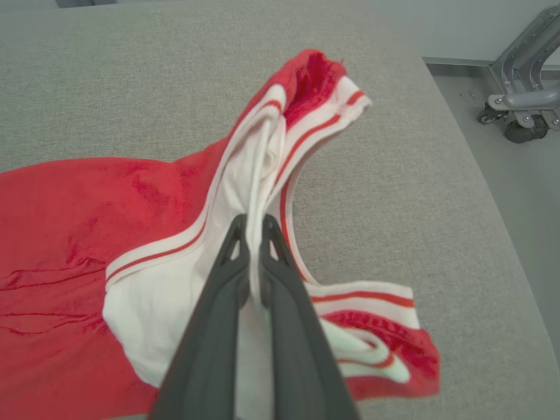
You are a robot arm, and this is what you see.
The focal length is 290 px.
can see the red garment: YES
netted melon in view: NO
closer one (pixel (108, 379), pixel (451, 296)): pixel (108, 379)
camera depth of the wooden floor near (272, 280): not in this picture
